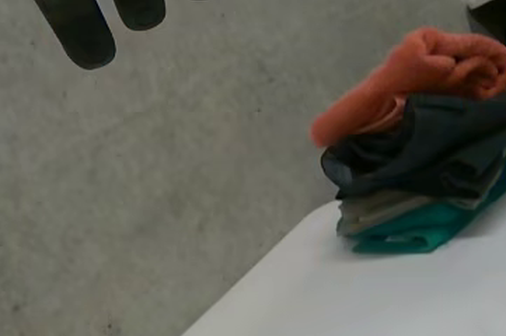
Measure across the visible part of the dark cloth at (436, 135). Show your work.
Actual size: about 10.7 cm
Edges: (435, 95), (438, 196)
Size in pixels = sqrt((438 - 435)^2 + (196 - 95)^2) = 101 px
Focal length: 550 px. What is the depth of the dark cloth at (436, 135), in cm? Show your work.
Distance from the camera = focal length * actual size / size in pixels = 550 * 10.7 / 101 = 58.3 cm
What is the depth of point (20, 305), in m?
0.65
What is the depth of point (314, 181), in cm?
104.8
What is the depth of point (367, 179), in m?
0.61
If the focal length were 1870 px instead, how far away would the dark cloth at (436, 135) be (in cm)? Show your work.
Distance from the camera = focal length * actual size / size in pixels = 1870 * 10.7 / 101 = 198.1 cm
